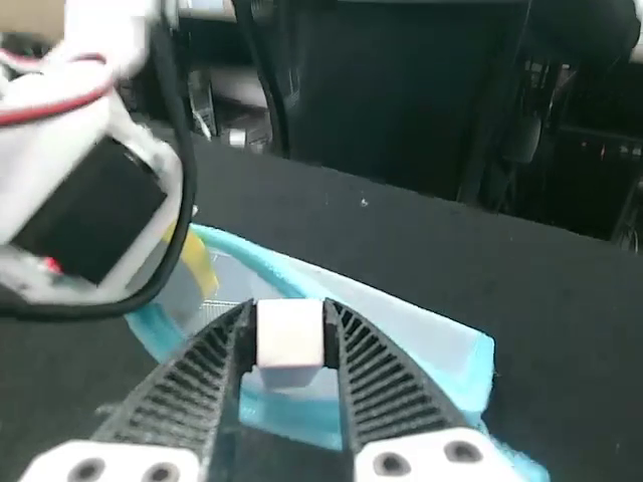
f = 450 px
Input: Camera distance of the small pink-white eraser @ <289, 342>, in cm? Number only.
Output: 12.0
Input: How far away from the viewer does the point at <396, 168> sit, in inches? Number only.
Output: 28.8
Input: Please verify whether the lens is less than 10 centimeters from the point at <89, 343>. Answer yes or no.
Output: No
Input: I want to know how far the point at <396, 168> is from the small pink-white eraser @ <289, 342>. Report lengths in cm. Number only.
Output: 63.8
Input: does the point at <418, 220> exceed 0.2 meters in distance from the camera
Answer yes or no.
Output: Yes
